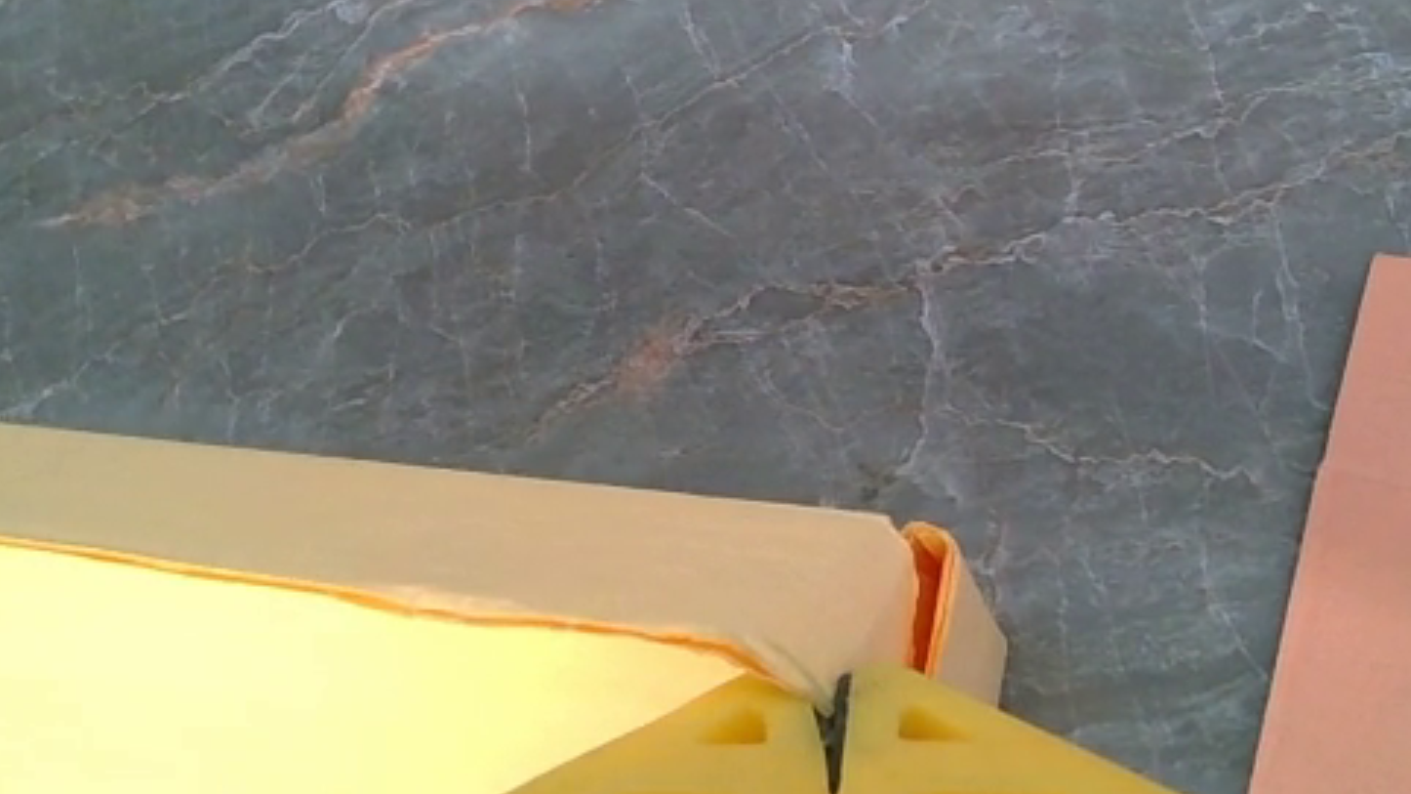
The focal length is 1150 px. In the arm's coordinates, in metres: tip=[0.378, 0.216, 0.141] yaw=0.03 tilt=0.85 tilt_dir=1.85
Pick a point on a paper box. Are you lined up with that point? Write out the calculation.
Paper box: at (267, 657)
Where the gripper would land if lowered vertically: (1032, 726)
Gap right in the picture ≈ -0.070 m
Gap up in the picture ≈ 0.007 m
Picture right, in the arm's axes = (cos(yaw), sin(yaw)) = (cos(0.03), sin(0.03)) = (1.000, 0.030)
Picture up, in the arm's axes = (-sin(yaw), cos(yaw)) = (-0.030, 1.000)
Move = gap right × picture right + gap up × picture up = -0.070 × (1.000, 0.030) + 0.007 × (-0.030, 1.000) = (-0.070, 0.005) m
Target = tip + move = (0.378, 0.216) + (-0.070, 0.005) = (0.308, 0.221) m
Length of the move = √((-0.070)² + 0.005²) = 0.070 m
Lined up (within 0.02 m)? 0.070 ≥ 0.02, so no
